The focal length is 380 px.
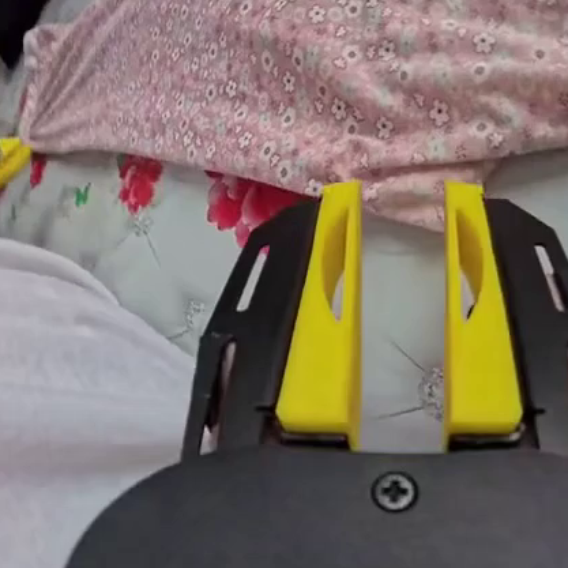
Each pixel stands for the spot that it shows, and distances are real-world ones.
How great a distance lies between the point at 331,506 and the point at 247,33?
12.36 inches

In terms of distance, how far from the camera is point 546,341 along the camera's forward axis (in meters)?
0.06

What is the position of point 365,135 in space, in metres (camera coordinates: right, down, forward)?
(0.049, -0.091, 0.221)

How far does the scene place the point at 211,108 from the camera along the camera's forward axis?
1.007ft

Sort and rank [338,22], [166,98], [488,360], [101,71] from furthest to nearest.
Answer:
[101,71] → [166,98] → [338,22] → [488,360]

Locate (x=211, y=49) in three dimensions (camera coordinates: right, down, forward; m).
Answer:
(-0.075, -0.202, 0.303)

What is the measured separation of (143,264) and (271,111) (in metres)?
0.21

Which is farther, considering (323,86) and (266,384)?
(323,86)

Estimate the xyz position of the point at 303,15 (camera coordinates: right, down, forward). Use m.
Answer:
(0.005, -0.188, 0.231)

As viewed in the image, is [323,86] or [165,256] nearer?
[323,86]

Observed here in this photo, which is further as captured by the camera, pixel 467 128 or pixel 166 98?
pixel 166 98

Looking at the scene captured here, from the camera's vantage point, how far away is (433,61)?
17.8 cm

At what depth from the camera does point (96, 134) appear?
44.0 cm

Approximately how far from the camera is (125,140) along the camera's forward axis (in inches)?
15.36

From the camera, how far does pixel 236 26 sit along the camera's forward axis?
0.27m

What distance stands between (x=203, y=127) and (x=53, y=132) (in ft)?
1.27

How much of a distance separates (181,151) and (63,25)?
506 mm

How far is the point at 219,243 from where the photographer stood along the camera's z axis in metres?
0.31

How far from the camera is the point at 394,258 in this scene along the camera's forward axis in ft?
0.74

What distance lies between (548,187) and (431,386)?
0.13 metres

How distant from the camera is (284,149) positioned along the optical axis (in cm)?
25.2

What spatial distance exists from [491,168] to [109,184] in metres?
0.41

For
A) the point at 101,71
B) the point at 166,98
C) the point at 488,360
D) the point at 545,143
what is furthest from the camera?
the point at 101,71
